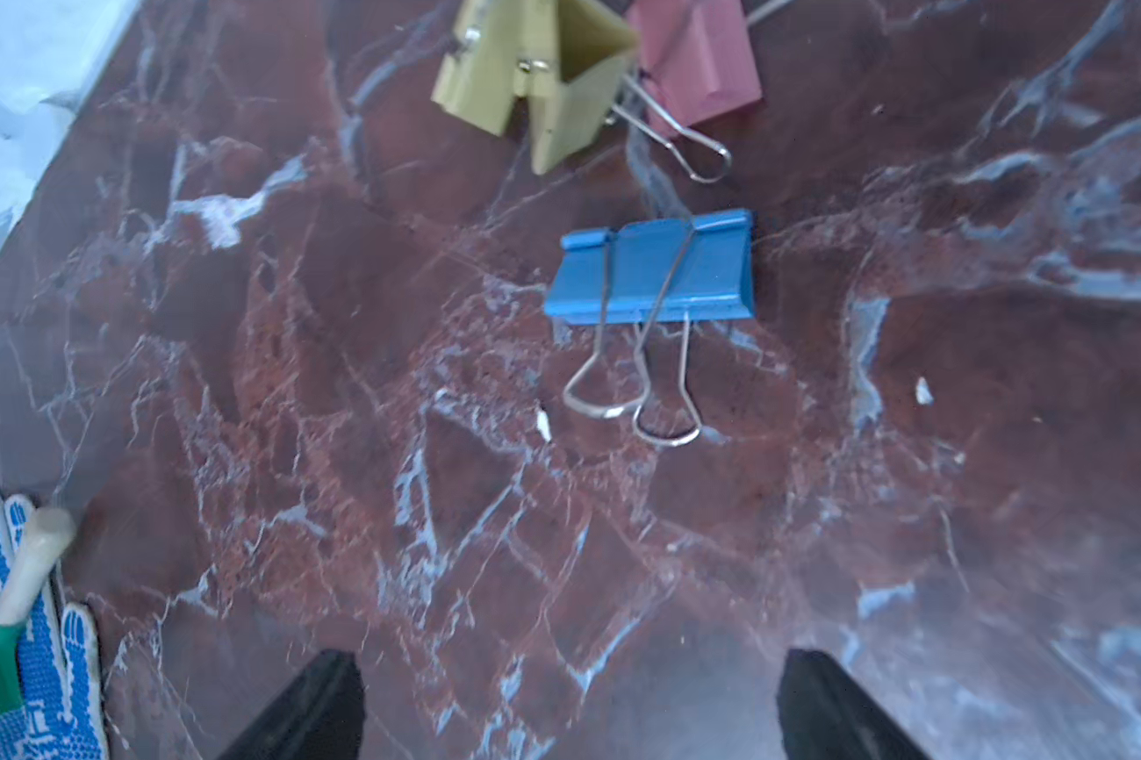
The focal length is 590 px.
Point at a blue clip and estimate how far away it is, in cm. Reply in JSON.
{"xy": [712, 279], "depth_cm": 14.0}
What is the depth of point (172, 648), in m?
0.290
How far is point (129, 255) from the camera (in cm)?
27.8
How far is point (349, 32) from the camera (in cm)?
20.7
